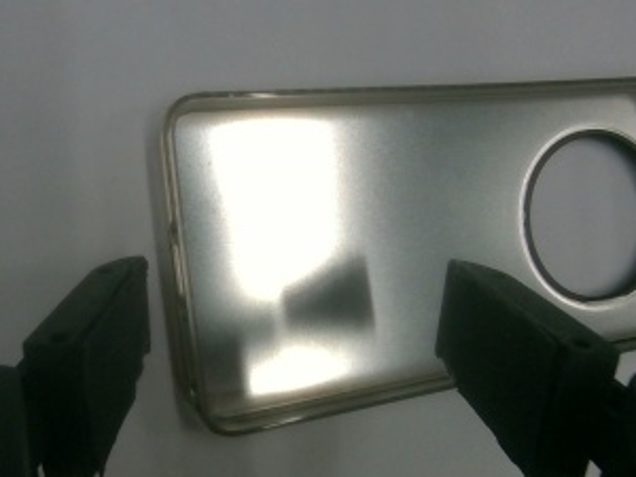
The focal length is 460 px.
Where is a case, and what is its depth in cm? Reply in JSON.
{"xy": [395, 200], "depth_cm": 12.9}
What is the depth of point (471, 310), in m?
0.085
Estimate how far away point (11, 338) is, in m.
0.105
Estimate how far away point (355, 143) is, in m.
0.126
